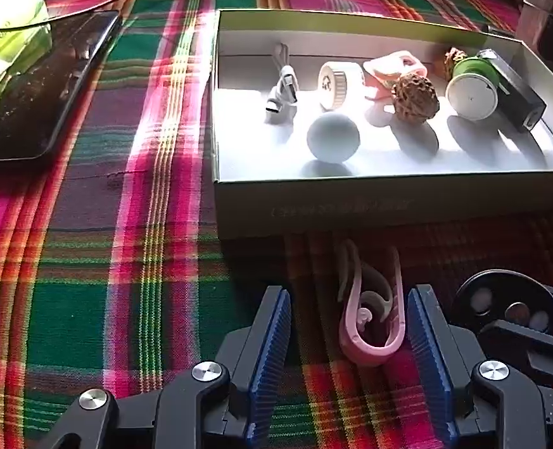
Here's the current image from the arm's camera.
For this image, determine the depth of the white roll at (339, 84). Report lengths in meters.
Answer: Depth: 0.197 m.
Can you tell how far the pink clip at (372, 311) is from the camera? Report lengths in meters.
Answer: Around 0.149 m.
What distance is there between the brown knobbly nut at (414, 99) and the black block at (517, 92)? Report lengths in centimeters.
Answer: Just about 8.7 cm.
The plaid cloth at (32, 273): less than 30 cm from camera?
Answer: yes
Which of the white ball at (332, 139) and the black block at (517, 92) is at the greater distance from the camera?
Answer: I'd go with the black block.
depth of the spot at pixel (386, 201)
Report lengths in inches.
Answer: Roughly 6.1 in from the viewpoint.
